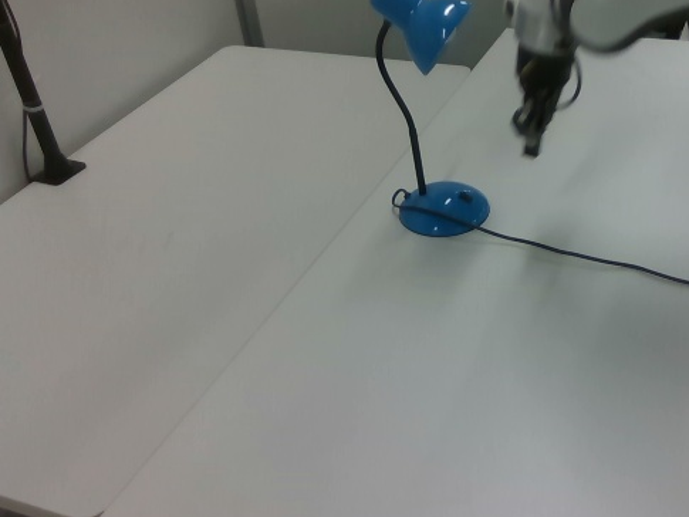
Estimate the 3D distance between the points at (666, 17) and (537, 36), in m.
0.198
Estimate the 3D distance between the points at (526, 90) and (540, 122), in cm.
6.2
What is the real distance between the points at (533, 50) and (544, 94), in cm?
6.5
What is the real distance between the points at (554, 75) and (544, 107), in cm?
5.6
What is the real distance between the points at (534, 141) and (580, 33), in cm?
26.7
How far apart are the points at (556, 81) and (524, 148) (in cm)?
12.8
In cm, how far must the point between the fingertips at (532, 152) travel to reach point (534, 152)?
1.2
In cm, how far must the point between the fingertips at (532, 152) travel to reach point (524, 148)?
2.1
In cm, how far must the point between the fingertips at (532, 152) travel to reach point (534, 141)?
3.4
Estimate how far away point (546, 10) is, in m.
1.044
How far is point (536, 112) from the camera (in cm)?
115.3
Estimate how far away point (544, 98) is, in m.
1.147
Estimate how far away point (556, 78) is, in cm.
111.3
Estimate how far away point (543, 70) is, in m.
1.102
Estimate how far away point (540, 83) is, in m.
1.115
